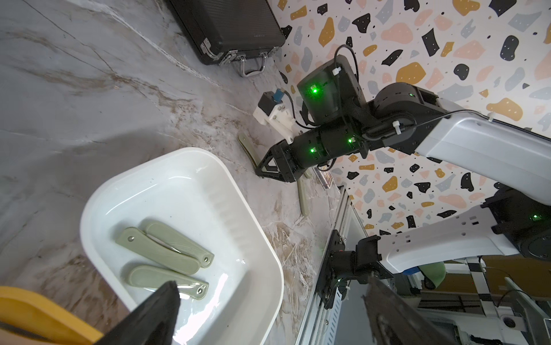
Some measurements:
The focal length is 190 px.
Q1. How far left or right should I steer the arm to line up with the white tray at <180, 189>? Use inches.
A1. Roughly 5.2 inches left.

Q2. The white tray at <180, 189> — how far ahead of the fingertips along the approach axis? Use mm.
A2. Roughly 180 millimetres ahead of the tips.

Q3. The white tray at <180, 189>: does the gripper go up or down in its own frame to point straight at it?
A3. You'd move down.

